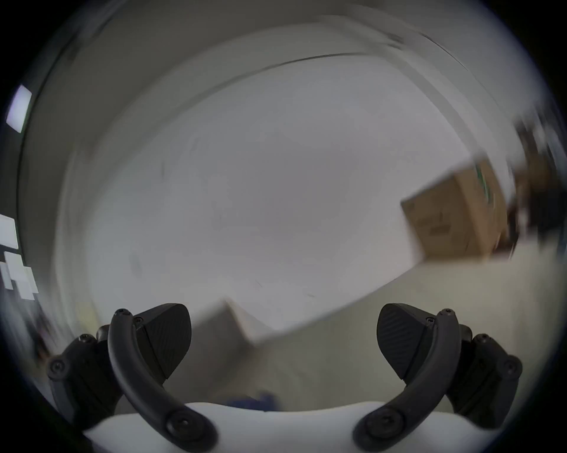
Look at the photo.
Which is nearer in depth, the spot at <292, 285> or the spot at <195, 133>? the spot at <292, 285>
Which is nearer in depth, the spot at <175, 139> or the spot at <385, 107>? the spot at <385, 107>
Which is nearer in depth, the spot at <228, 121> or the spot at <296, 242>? the spot at <296, 242>
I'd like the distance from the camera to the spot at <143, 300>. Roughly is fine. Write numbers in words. one hundred forty-one centimetres
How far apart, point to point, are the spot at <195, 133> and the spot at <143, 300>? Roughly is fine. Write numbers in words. two hundred eleven centimetres
